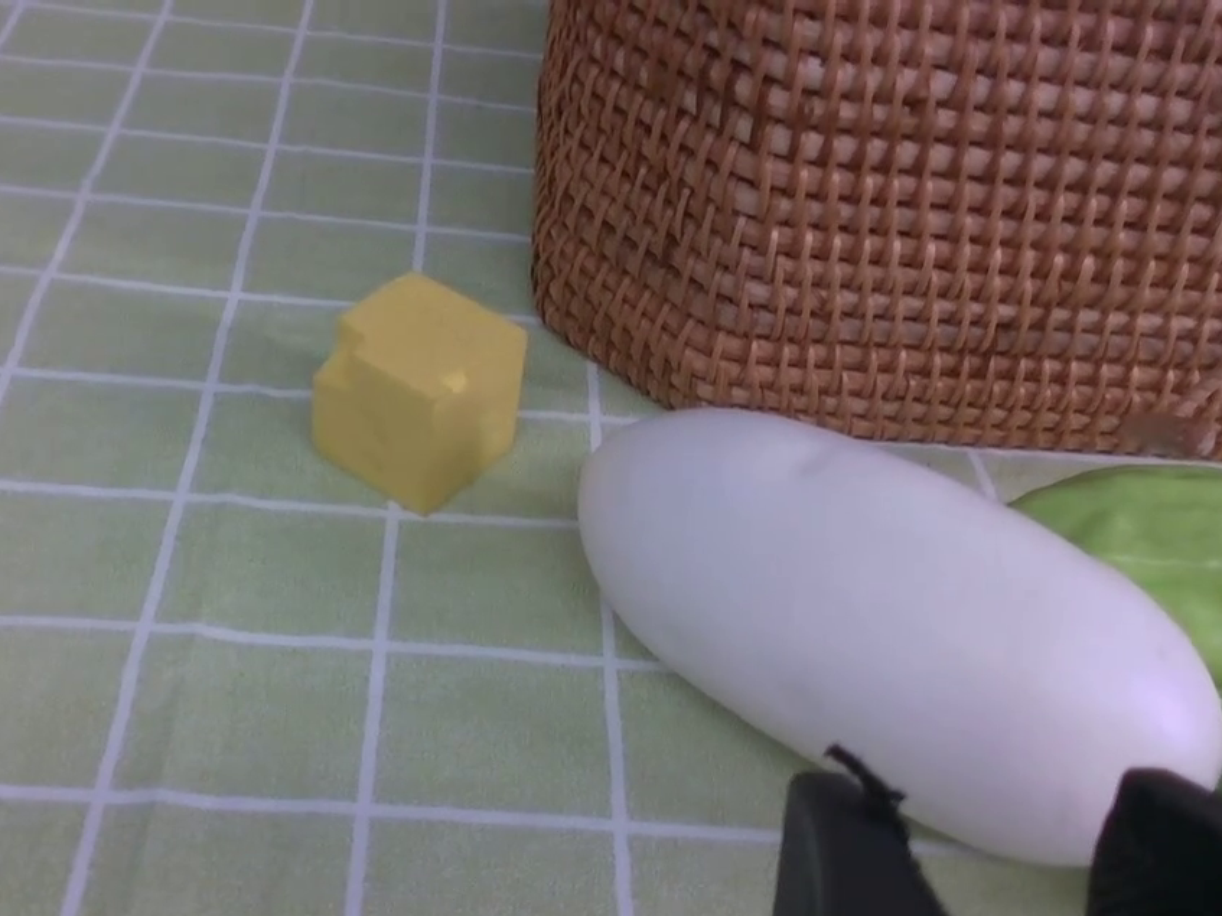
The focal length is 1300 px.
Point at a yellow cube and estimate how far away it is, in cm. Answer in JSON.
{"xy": [414, 413], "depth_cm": 27.0}
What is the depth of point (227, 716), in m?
0.247
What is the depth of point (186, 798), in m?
0.233
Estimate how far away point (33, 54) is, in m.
0.424
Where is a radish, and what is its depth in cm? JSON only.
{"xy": [851, 596], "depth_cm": 21.6}
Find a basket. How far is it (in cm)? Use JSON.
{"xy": [941, 221], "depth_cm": 27.6}
